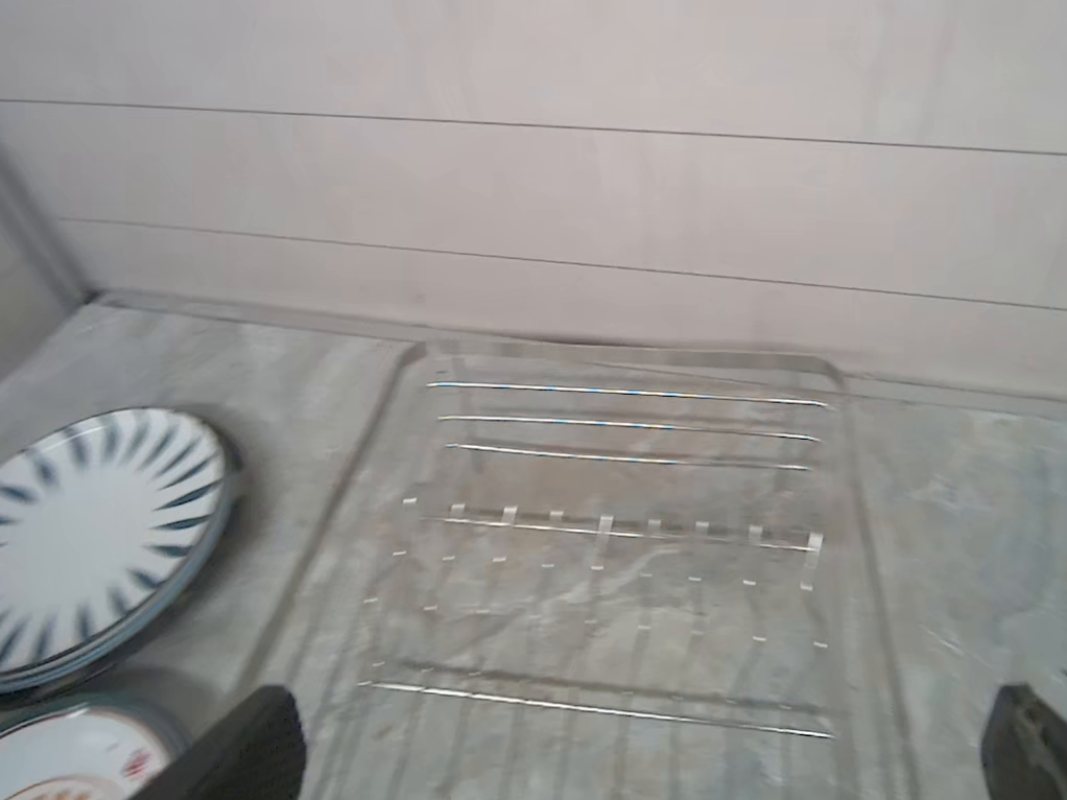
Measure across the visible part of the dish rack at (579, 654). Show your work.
Actual span ≈ 39.2 cm
Opposite edges: (288, 625), (880, 621)
Apparent span = √((880 − 288)² + (625 − 621)²) = 592 px
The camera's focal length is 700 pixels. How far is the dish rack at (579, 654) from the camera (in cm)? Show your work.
Depth = focal length × actual span ÷ apparent span = 700 × 39.2 ÷ 592 = 46.4 cm
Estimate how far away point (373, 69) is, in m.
0.548
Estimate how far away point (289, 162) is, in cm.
62.4
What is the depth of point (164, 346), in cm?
68.5
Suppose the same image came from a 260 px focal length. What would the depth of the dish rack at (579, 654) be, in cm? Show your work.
Depth = focal length × actual span ÷ apparent span = 260 × 39.2 ÷ 592 = 17.2 cm
